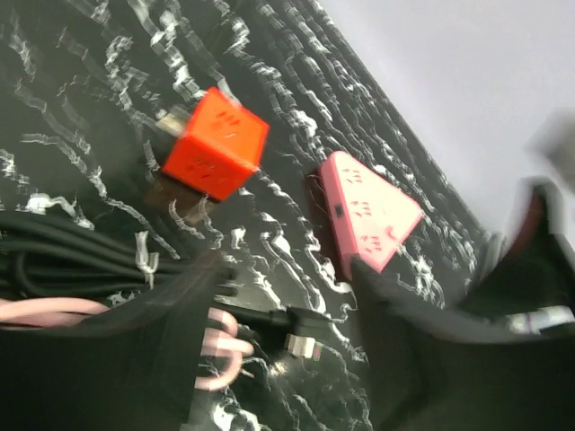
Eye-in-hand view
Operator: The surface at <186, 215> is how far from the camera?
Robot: Approximately 11.6 inches
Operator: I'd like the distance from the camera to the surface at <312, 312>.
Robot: Approximately 11.8 inches
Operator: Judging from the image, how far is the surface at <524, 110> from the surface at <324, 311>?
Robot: Approximately 20.2 inches
